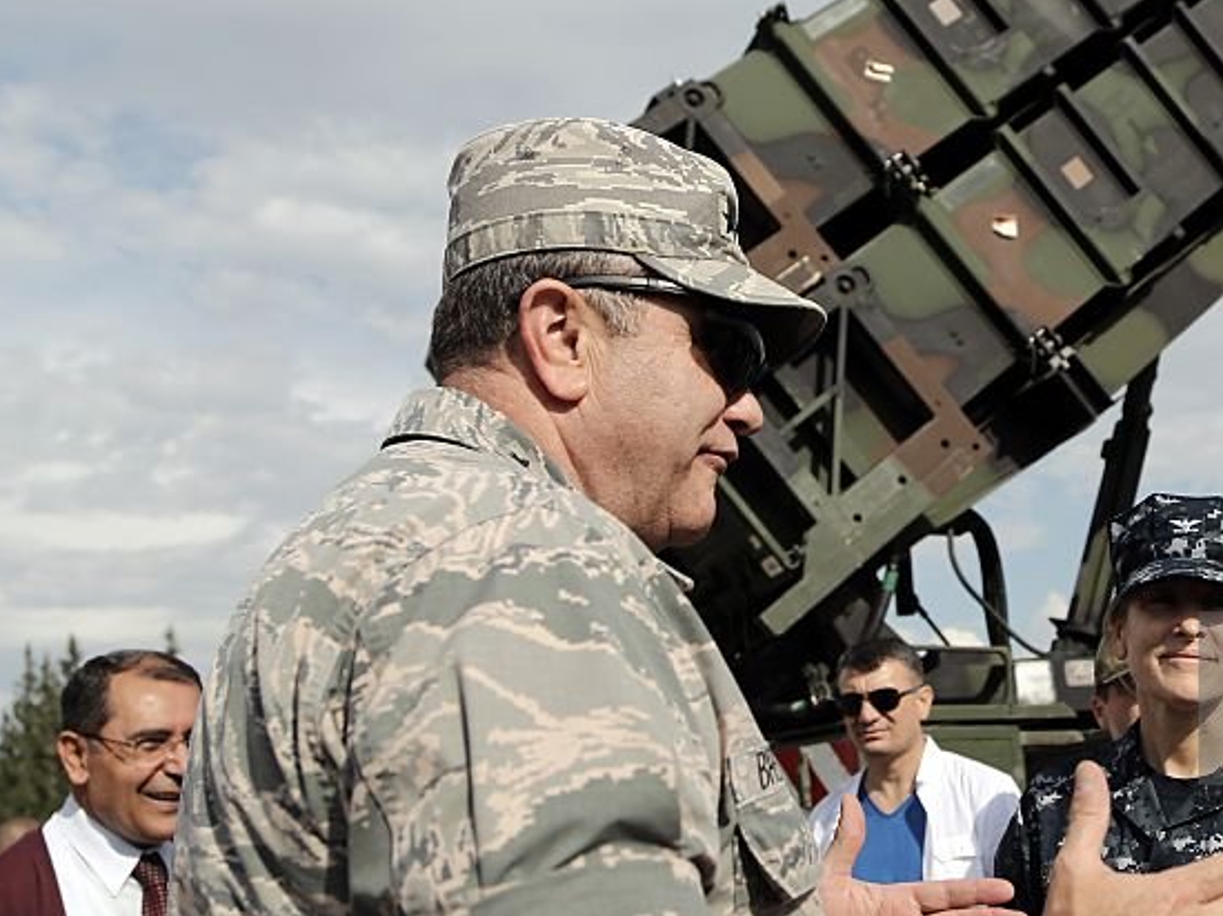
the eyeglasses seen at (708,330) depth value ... 1728 mm
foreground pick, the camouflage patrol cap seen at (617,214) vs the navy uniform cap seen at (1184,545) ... The camouflage patrol cap
